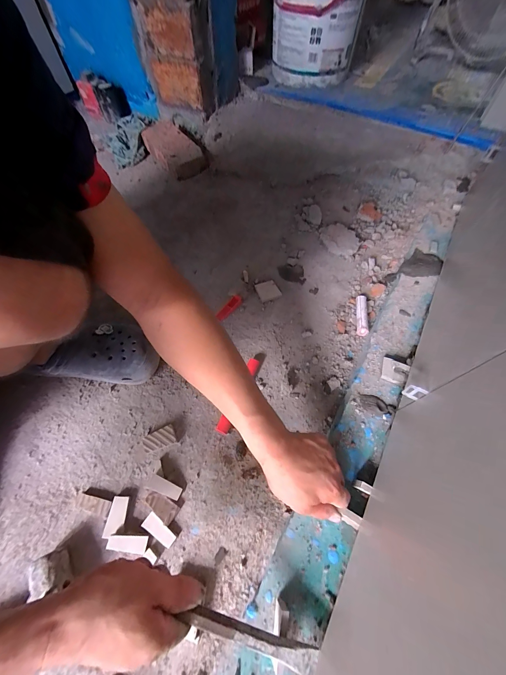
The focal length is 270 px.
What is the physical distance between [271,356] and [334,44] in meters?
0.959

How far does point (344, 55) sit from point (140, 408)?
112.0 centimetres

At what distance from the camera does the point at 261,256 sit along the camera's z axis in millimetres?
628

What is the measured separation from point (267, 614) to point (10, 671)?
0.242 meters

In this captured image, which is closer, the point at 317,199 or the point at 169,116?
the point at 317,199

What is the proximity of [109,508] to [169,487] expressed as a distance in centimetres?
8.7

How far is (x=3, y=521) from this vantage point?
0.382 metres

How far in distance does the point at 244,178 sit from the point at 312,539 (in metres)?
0.859

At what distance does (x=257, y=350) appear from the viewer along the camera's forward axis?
0.516 metres

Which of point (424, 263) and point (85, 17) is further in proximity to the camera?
point (85, 17)

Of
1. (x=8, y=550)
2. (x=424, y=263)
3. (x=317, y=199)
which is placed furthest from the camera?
(x=317, y=199)

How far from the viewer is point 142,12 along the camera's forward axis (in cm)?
68.5

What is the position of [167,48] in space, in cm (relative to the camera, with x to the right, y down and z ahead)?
(-23.2, -78.8, 72.3)

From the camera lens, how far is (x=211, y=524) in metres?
0.377

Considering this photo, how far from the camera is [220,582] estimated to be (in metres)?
0.347

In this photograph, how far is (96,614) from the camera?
0.701 ft

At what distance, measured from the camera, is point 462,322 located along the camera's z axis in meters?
0.471

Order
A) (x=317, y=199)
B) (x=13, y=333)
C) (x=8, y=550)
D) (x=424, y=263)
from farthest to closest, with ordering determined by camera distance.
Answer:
(x=317, y=199)
(x=424, y=263)
(x=8, y=550)
(x=13, y=333)

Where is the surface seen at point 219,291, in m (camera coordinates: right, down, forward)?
(-0.073, -0.099, 0.571)

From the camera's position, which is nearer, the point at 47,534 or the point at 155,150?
the point at 47,534

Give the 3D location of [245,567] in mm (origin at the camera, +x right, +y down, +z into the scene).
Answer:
(-10, 307, 355)

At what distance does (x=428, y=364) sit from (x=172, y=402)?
1.431 feet

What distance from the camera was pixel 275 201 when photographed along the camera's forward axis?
0.734m
